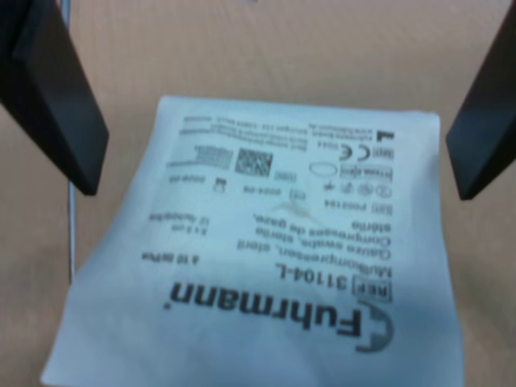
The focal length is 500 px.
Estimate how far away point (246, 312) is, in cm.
9.1
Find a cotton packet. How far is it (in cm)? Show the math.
Pixel: (266, 266)
Edge pixels: (102, 241), (443, 241)
Size in the image = 443 - 102 = 341 px
True size: about 7.2 cm
Distance = focal length * true size / size in the image = 500 * 7.2 / 341 = 10.6 cm
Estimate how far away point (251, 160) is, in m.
0.119
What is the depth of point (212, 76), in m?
0.191
